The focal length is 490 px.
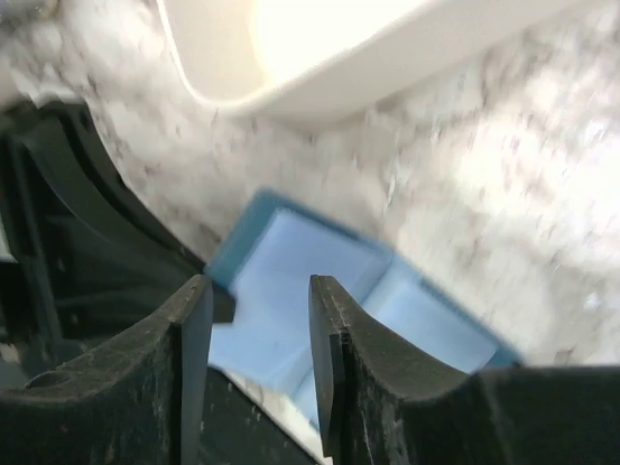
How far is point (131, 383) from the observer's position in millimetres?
70

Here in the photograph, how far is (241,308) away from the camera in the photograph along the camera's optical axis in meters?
0.236

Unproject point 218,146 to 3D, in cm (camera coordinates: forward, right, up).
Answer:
(29.6, -5.7, 5.3)

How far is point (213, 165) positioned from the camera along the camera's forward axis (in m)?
0.297

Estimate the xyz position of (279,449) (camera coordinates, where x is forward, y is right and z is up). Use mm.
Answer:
(281, -18, -126)

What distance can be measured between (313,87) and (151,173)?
163 mm

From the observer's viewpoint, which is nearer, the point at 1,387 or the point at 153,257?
the point at 153,257

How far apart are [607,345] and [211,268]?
0.576ft

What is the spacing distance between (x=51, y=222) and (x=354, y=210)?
5.72 inches

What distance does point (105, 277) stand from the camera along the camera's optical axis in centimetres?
20.8

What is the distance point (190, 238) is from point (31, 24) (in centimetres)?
23.5

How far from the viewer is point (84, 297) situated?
20.9cm

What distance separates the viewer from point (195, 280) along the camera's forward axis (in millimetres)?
137

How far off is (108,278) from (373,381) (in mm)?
169

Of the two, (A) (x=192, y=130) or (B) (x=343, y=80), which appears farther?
(A) (x=192, y=130)

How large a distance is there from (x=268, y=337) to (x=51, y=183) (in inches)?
5.02

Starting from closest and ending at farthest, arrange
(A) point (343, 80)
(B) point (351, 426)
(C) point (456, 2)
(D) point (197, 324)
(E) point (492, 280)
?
1. (B) point (351, 426)
2. (D) point (197, 324)
3. (C) point (456, 2)
4. (A) point (343, 80)
5. (E) point (492, 280)

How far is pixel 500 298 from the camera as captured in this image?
0.229 metres

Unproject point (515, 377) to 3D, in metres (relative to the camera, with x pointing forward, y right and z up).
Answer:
(0.034, 0.014, -0.010)

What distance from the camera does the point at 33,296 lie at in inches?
7.84

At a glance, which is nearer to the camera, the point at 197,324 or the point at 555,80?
the point at 197,324

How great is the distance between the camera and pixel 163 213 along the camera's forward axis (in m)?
0.316

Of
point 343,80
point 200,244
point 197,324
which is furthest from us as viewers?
point 200,244
